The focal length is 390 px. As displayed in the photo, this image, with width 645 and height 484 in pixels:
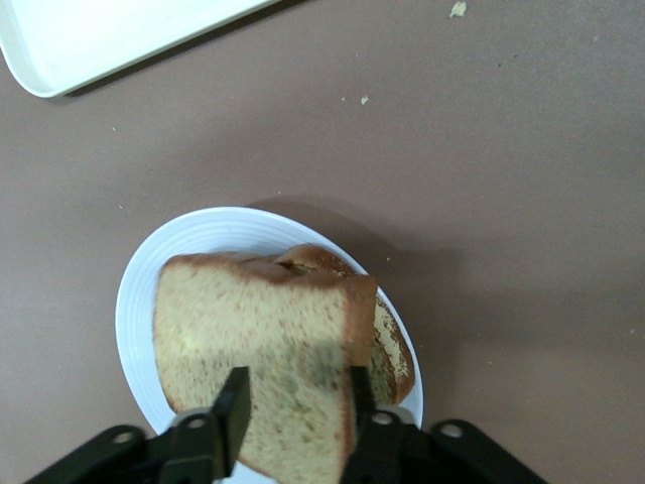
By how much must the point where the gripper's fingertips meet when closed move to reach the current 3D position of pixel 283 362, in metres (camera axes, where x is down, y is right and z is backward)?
(-0.008, -0.007, -0.004)

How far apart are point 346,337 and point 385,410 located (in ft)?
0.116

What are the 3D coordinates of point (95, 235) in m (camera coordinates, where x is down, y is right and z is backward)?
(-0.006, -0.180, -0.303)

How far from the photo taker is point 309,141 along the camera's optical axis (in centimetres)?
22.7

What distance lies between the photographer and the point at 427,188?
0.694ft

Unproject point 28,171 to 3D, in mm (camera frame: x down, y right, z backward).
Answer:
(-58, -239, -312)

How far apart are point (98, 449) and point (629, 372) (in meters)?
0.240

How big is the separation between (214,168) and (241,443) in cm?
17.0

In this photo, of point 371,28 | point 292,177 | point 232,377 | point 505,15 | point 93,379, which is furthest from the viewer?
point 93,379

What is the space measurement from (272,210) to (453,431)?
6.75 inches

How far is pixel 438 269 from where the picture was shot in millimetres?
220

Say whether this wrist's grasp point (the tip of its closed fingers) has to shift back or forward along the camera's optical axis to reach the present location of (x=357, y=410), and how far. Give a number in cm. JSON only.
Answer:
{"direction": "back", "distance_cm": 3.9}

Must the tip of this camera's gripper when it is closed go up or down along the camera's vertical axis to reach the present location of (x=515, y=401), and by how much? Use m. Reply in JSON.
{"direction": "down", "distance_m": 0.032}

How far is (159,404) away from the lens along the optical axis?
0.865 feet

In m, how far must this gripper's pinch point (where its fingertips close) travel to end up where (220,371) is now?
0.053

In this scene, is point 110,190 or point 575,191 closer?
point 575,191

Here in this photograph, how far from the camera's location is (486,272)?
21.2 centimetres

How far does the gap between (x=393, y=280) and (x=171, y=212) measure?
16.0 cm

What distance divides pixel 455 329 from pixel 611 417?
0.093m

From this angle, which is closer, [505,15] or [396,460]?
[396,460]

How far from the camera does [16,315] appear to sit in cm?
36.1

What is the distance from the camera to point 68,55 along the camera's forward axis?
0.270 metres

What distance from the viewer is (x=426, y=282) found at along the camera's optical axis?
22.4cm

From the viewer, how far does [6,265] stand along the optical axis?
13.75 inches

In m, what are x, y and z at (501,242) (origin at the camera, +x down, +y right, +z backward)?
(-0.001, 0.094, -0.206)

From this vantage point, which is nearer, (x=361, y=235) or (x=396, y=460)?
(x=396, y=460)

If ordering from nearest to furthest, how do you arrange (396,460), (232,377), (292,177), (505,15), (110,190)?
(396,460), (232,377), (505,15), (292,177), (110,190)
